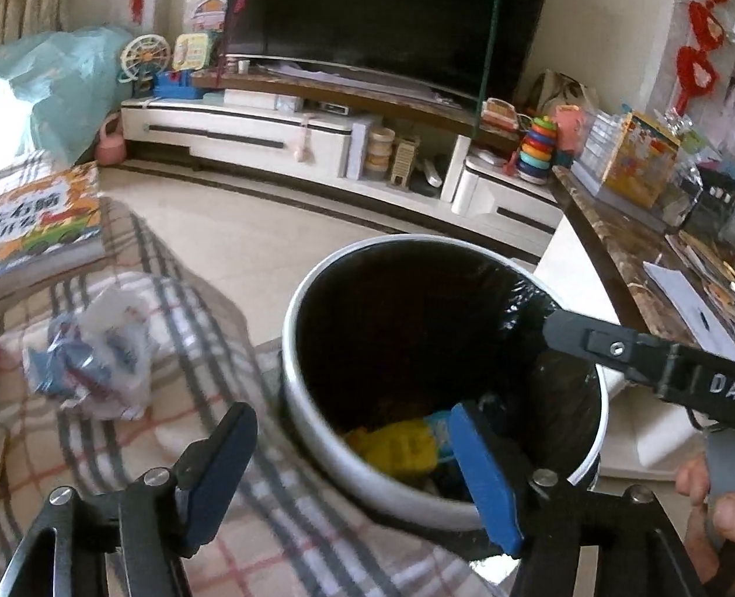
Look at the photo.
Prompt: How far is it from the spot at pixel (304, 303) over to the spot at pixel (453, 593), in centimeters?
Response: 17.1 cm

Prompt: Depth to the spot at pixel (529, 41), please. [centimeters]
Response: 92.4 cm

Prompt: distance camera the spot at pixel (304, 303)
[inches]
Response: 7.9 in

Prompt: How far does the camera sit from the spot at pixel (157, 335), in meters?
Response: 0.174 m

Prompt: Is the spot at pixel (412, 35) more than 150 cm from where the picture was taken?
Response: no

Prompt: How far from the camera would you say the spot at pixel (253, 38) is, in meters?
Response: 1.156 m

